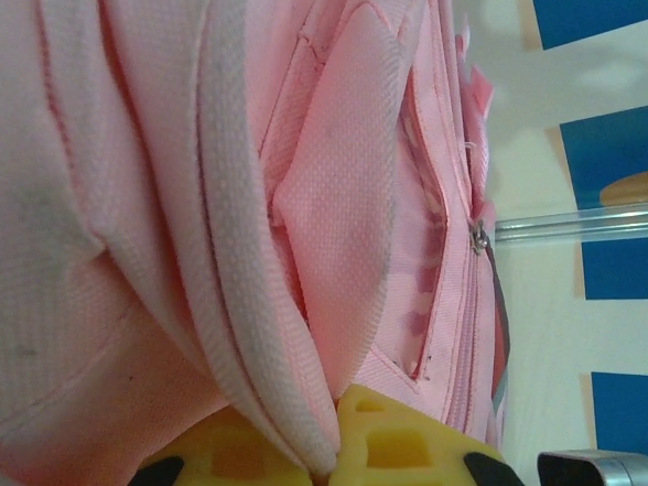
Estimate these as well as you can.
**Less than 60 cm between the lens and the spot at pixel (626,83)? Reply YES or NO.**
YES

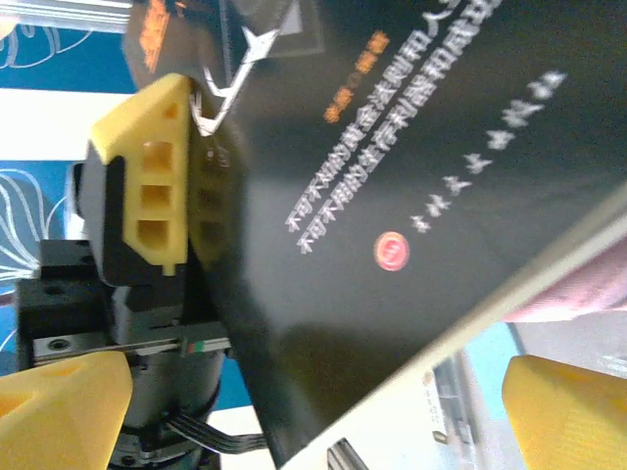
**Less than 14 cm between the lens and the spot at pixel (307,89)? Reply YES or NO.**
YES

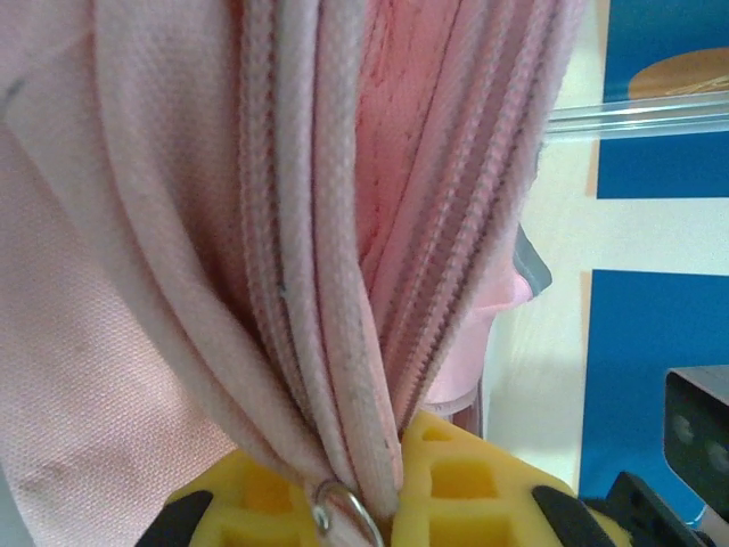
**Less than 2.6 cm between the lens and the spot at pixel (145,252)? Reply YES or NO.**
NO

